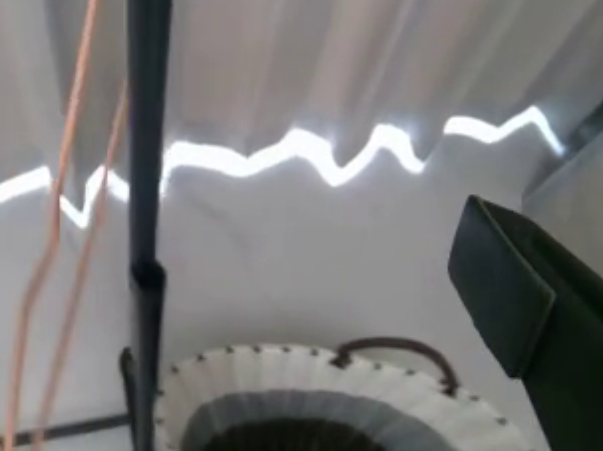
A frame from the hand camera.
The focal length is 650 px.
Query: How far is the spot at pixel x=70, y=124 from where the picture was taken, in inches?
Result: Its depth is about 42.3 in.
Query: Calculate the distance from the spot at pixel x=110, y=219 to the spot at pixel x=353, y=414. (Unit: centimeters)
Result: Just about 63.5 cm.
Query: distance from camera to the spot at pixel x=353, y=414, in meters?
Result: About 0.969 m from the camera.
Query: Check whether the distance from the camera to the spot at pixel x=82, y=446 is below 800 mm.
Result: No.
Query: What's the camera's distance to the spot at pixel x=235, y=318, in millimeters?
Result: Maybe 1258 mm.
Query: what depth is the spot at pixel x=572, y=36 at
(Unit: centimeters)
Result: 136.3 cm.
